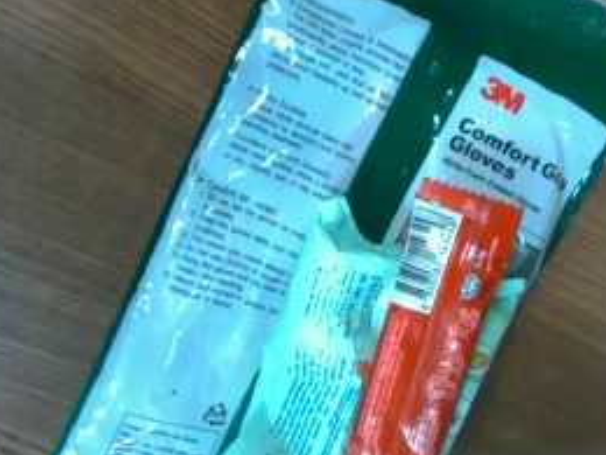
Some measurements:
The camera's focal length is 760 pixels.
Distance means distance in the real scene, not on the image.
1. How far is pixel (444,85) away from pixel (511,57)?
2.6 centimetres.
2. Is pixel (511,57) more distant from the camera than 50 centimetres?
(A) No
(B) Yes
(A) No
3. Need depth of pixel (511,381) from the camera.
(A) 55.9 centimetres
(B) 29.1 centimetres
(B) 29.1 centimetres
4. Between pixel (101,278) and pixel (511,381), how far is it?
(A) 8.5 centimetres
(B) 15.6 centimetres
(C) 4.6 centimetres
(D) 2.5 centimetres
(B) 15.6 centimetres
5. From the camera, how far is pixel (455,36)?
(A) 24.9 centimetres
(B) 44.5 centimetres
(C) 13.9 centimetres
(A) 24.9 centimetres
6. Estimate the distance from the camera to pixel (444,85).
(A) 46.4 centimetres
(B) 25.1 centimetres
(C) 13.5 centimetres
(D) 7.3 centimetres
(B) 25.1 centimetres
